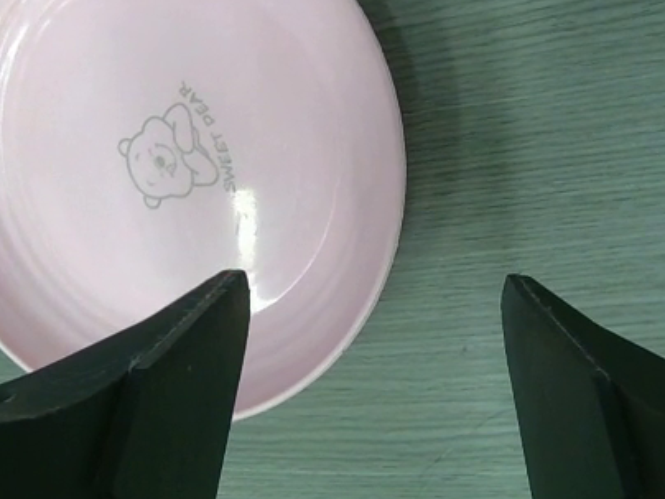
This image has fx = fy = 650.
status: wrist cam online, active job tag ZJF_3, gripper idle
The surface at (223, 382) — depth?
5.2 inches
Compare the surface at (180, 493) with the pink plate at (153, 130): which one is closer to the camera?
the surface at (180, 493)
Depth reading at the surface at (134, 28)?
9.4 inches
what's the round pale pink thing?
a plate or shallow dish
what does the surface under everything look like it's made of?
It looks like wood or a wood-grain laminate with a greenish tint.
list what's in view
pink plate, greenish tabletop, two dark gripper fingers
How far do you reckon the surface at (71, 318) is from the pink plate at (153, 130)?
3.4 inches
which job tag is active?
The active job tag is ZJF_3.
